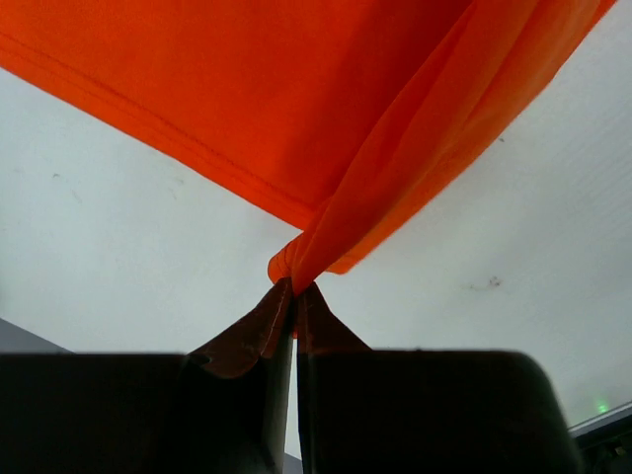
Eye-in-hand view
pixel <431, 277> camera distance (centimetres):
22.6
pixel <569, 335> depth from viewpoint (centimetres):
23.1
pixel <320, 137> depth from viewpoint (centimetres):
18.8
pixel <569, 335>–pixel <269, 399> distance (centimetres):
22.4
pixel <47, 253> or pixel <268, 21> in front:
pixel <268, 21>
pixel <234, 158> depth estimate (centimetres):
20.6
